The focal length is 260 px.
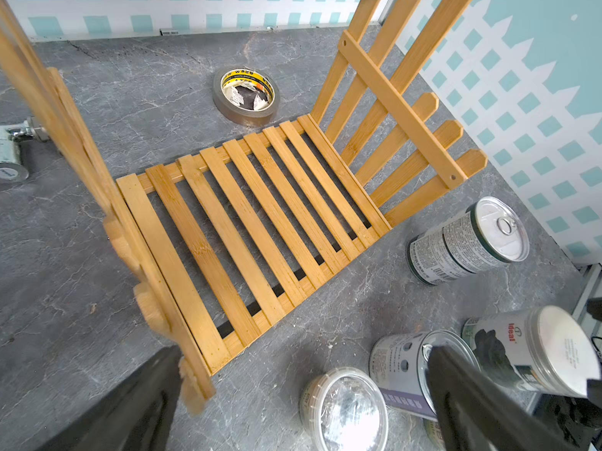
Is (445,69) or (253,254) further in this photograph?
(445,69)

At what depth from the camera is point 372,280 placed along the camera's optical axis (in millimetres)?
348

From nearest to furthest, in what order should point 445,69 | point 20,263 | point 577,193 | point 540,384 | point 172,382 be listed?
point 172,382 → point 20,263 → point 540,384 → point 577,193 → point 445,69

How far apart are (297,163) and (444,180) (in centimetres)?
18.5

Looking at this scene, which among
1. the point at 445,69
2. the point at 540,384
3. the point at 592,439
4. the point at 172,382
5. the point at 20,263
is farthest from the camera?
the point at 445,69

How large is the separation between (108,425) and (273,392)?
0.225 m

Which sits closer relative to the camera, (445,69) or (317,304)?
(317,304)

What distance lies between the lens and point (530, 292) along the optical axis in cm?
44.2

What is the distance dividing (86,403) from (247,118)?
0.334 m

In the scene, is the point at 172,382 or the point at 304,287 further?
the point at 304,287

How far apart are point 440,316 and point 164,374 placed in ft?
1.216

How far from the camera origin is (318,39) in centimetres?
53.2

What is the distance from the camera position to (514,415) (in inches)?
2.54

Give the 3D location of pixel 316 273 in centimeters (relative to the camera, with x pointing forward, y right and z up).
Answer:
(30.5, 1.9, -5.2)

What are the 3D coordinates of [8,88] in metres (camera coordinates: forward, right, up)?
(0.287, -0.331, 0.146)

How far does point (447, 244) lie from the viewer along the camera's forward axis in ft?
1.045

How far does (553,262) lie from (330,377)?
0.537 metres

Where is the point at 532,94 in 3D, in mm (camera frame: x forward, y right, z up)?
(525, 480, 255)

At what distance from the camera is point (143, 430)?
0.269ft

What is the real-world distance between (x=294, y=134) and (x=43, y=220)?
0.993 ft

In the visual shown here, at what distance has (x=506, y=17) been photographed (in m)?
0.510

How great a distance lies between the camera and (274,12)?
51.3 cm

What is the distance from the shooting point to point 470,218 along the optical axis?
0.967 ft
